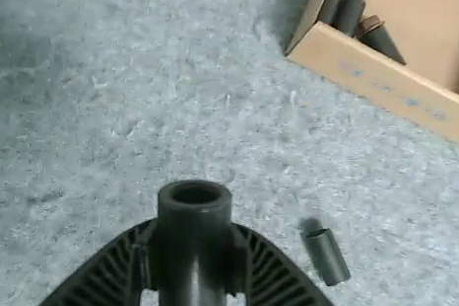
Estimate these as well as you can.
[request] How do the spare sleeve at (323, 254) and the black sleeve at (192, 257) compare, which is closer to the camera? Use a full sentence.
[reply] Looking at the spare sleeve at (323, 254) and the black sleeve at (192, 257), what sits nearer the lens is the black sleeve.
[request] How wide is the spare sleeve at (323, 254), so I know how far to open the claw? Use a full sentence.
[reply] The width of the spare sleeve at (323, 254) is 1.9 cm.
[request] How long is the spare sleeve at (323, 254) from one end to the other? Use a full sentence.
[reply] Tip to tip, the spare sleeve at (323, 254) measures about 4.6 cm.
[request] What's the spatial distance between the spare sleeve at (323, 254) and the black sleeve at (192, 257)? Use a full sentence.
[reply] The real-world distance between the spare sleeve at (323, 254) and the black sleeve at (192, 257) is approximately 19.6 cm.
